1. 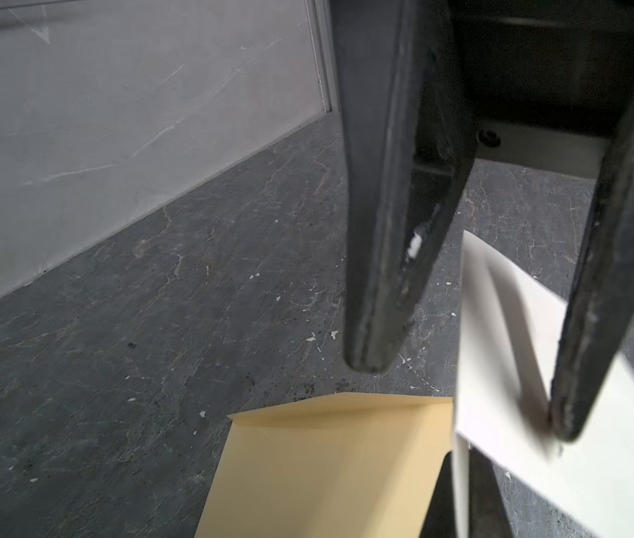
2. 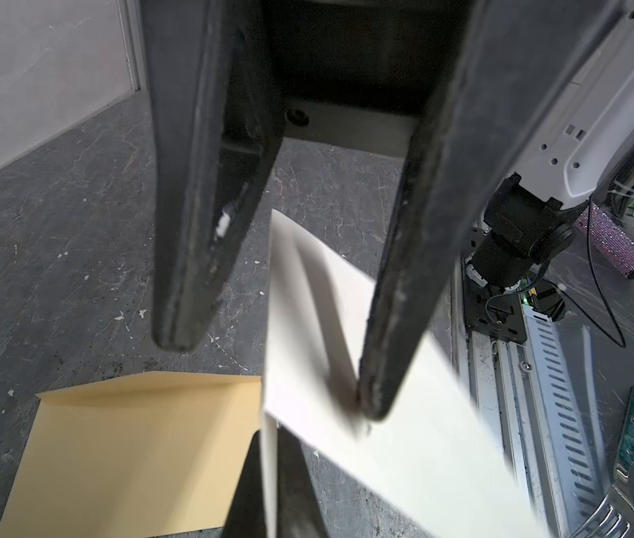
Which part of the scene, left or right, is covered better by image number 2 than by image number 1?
right
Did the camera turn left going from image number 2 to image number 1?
yes
